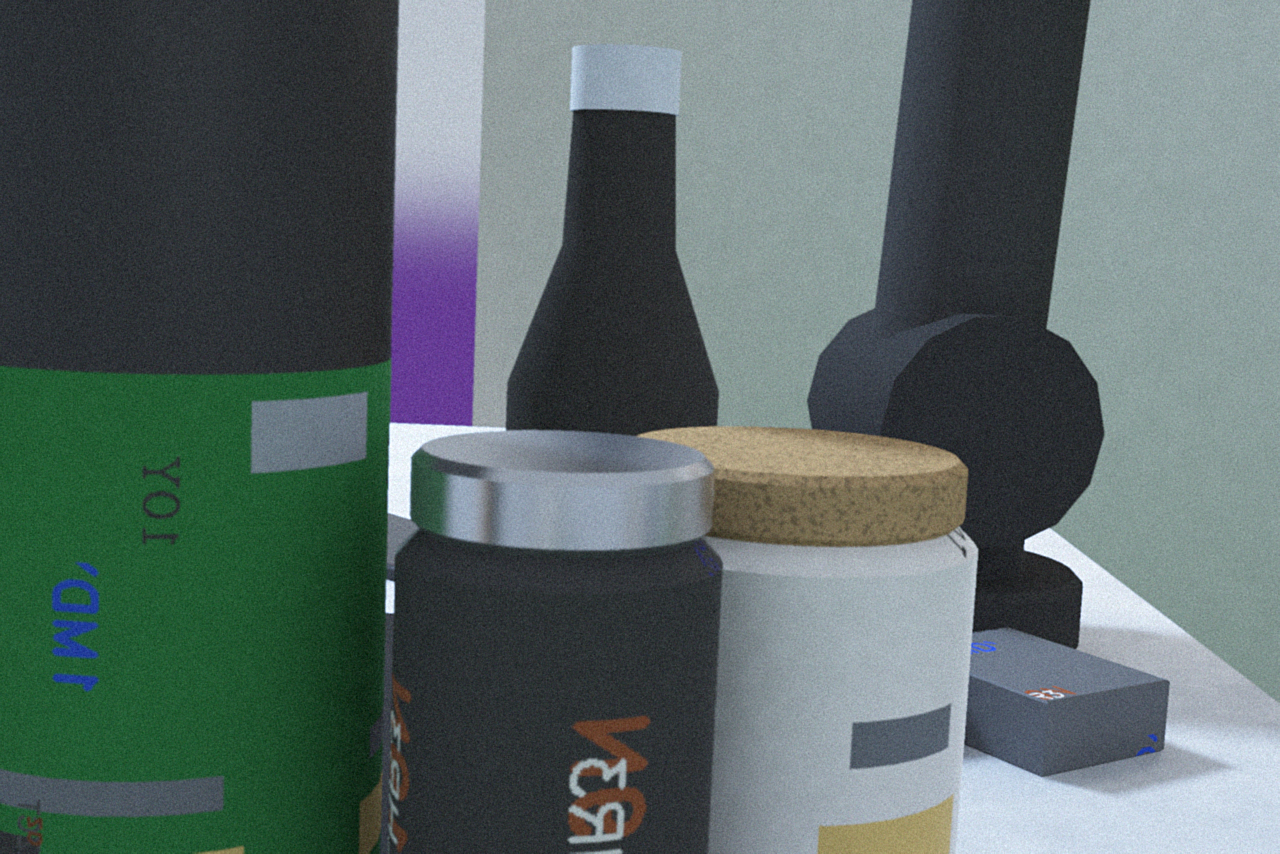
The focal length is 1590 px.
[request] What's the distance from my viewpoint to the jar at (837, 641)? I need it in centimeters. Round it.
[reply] approximately 32 cm
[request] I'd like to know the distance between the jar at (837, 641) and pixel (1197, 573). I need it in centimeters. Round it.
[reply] approximately 348 cm
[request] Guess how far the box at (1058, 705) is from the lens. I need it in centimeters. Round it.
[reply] approximately 55 cm
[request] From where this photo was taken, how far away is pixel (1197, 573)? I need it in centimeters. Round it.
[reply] approximately 357 cm
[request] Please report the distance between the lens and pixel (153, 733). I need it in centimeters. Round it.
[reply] approximately 28 cm
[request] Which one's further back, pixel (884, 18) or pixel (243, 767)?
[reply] pixel (884, 18)
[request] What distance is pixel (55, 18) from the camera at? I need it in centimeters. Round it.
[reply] approximately 27 cm
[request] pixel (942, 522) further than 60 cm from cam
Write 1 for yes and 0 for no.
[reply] 0
